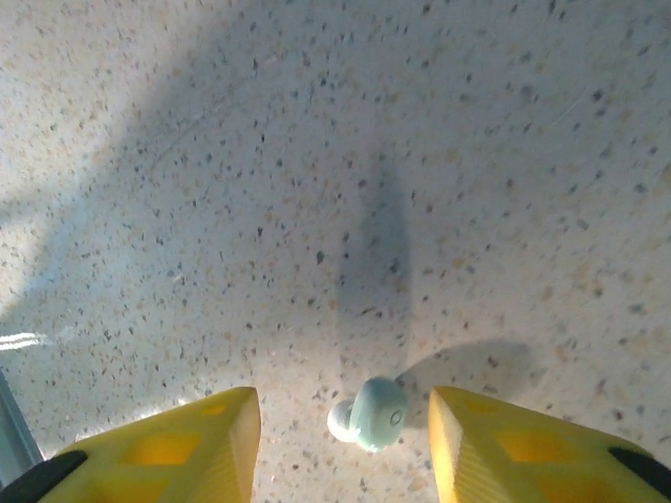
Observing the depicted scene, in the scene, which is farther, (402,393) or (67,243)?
(67,243)

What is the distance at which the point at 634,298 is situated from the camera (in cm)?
10.0

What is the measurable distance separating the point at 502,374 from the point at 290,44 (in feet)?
0.438

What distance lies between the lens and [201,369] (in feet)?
0.546

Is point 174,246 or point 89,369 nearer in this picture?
point 174,246

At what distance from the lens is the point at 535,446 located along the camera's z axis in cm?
7.1

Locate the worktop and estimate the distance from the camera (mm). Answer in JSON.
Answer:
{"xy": [315, 157], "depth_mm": 145}

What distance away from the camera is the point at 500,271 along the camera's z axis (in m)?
0.115

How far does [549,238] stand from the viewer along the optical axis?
0.359 feet

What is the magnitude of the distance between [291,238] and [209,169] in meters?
0.051

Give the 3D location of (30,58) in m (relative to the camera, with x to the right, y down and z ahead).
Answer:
(-0.179, -0.115, 0.237)

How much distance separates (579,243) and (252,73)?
12.9cm

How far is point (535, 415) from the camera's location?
0.074m

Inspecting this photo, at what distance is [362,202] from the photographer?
0.445 feet

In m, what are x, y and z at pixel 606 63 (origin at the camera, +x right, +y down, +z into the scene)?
(0.069, -0.050, 0.104)

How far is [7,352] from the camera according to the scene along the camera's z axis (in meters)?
0.238

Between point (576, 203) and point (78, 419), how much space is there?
237 mm
